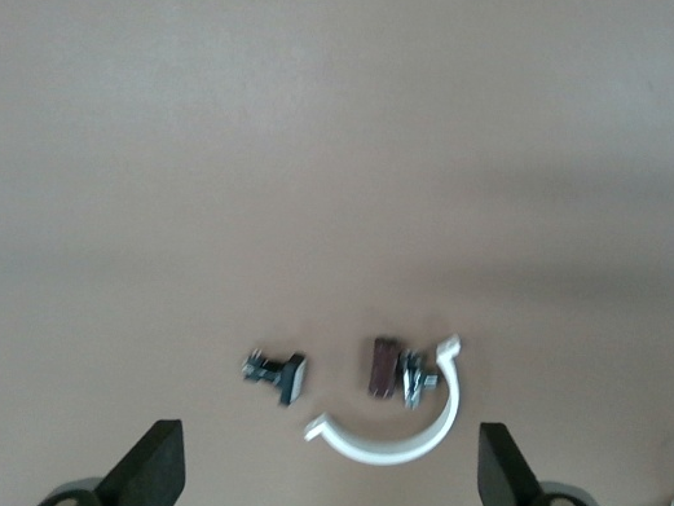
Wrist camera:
**Along the viewing direction, how far away is point (639, 110), in cm? Tell me briefly.**
The scene depth at point (639, 110) is 45.3 centimetres.

**distance camera point (79, 40)
Use cm. Tell me briefly.**
Point (79, 40) sits 49.1 centimetres from the camera.

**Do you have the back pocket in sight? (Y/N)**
N

**Where in the image do you see the black clip, and how far from the camera (in cm)?**
(277, 375), 54.3 centimetres

